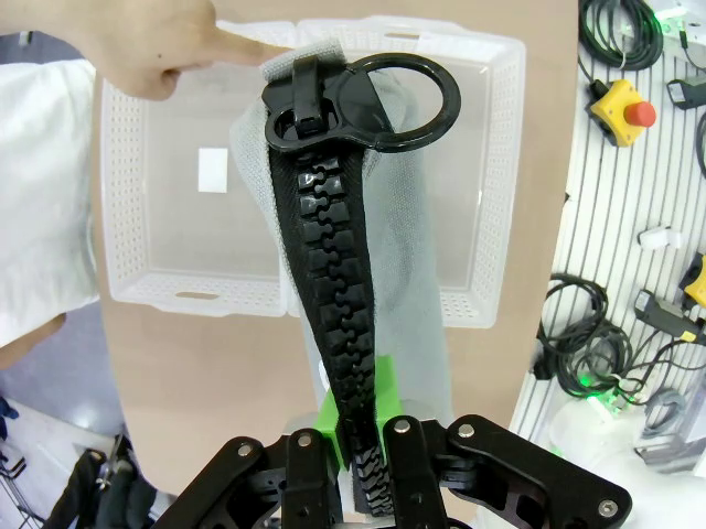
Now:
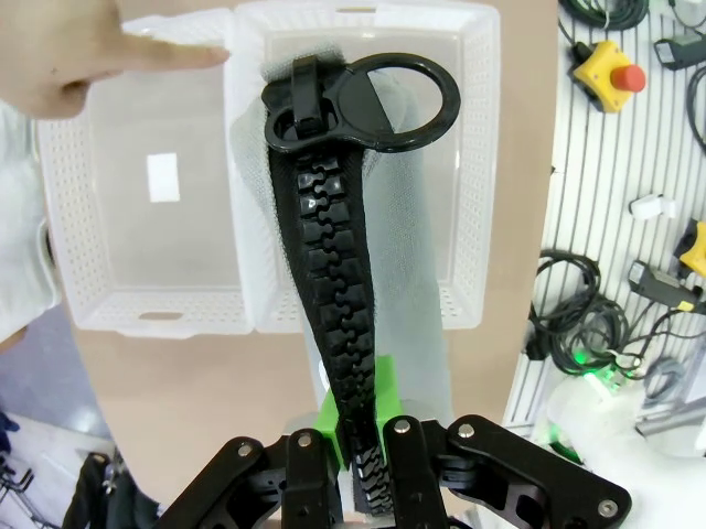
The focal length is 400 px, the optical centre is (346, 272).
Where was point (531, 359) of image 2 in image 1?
[537, 379]
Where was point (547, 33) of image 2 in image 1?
[568, 67]
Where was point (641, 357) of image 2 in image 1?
[643, 383]
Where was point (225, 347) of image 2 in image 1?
[252, 335]
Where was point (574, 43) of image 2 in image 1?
[592, 80]
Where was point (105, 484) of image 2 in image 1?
[98, 481]
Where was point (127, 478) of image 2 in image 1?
[124, 475]
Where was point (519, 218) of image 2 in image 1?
[533, 235]
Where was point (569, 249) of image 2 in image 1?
[580, 274]
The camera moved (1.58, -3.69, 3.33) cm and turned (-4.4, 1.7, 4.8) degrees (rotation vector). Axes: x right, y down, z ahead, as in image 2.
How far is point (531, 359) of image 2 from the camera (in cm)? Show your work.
In image 1: (537, 379)
Lens distortion: too large to triangulate
Depth by eye ≈ 59.2 cm
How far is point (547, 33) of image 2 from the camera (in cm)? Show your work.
In image 1: (568, 67)
Lens distortion: too large to triangulate
Depth by eye ≈ 33.4 cm
